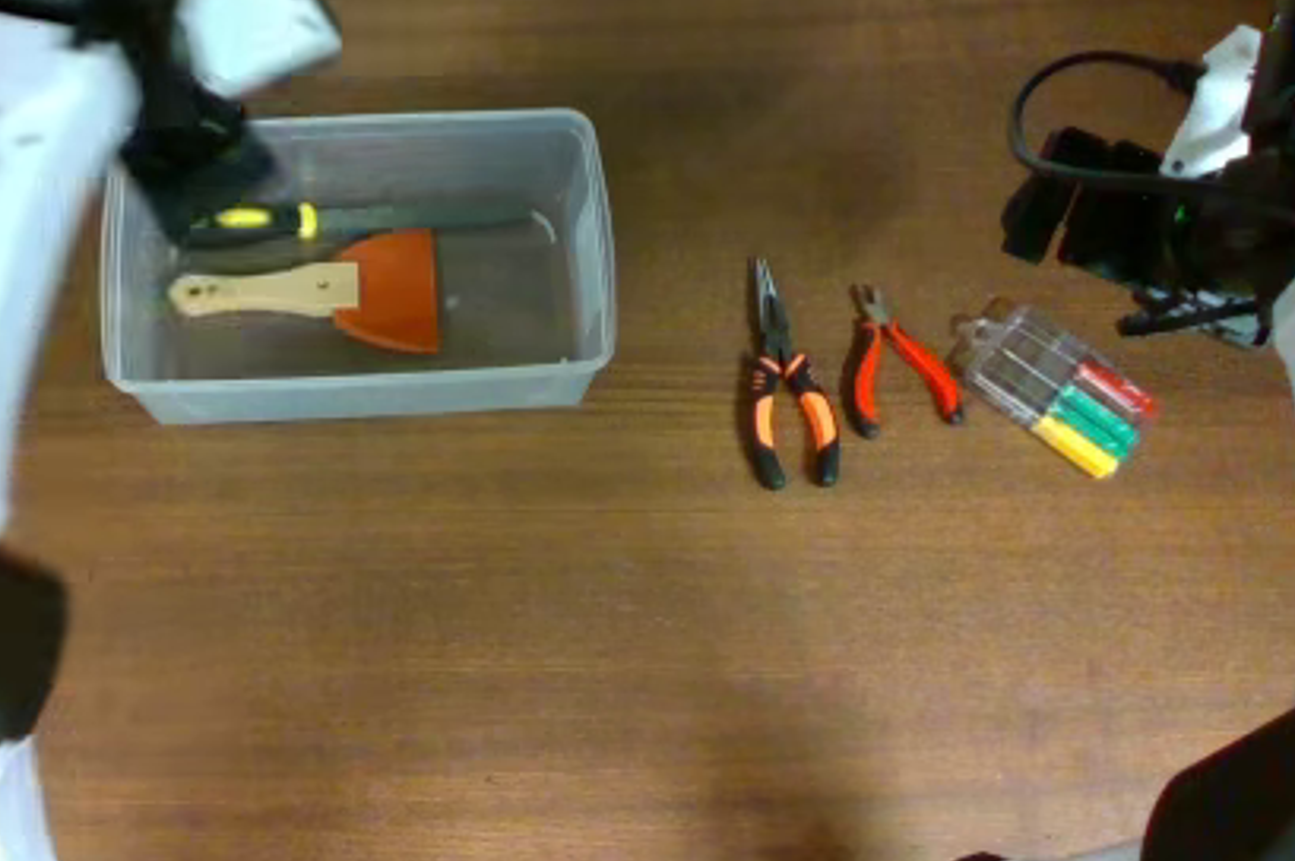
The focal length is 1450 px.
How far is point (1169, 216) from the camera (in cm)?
66.9
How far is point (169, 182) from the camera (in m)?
0.702
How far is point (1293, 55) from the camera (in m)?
0.609
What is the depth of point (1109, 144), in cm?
71.2
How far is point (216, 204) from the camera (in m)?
0.724
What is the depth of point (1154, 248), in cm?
68.1
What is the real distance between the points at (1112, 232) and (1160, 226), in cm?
2.9
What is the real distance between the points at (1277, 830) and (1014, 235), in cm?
36.3
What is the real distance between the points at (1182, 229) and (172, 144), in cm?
47.3
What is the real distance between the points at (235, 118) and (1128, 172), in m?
0.435
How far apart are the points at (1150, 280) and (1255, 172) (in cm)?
14.3
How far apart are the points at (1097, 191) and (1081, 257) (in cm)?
3.3
